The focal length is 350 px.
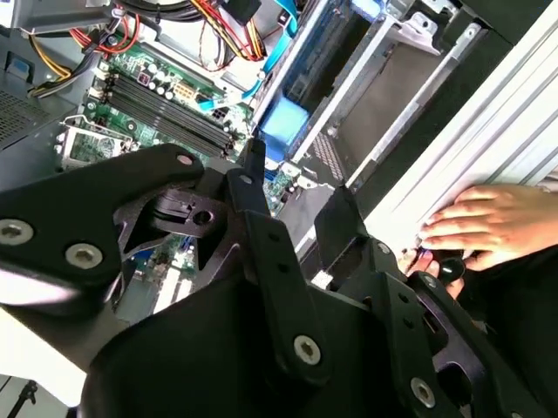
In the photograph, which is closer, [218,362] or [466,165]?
[218,362]

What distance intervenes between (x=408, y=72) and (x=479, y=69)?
87mm

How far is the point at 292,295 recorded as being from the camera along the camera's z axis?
0.249 ft

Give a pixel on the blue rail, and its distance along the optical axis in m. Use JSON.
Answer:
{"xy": [283, 131], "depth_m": 0.235}

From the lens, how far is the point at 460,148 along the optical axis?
41.2 cm

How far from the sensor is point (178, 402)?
0.054m

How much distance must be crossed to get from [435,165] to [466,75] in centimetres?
23.8

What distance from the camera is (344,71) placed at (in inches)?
8.62

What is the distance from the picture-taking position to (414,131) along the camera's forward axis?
219 mm

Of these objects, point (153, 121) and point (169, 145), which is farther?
point (153, 121)

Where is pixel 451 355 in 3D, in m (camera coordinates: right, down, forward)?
(0.050, 0.043, 0.098)

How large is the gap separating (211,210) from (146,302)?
0.348 metres

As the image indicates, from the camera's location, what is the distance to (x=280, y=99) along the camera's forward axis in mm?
225

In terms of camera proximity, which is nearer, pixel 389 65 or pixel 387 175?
pixel 387 175

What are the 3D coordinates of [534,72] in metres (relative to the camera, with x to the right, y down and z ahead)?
(0.274, -0.144, 0.365)

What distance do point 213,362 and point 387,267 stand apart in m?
0.073

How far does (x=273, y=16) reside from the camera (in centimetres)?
32.9

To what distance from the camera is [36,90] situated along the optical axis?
0.341 m
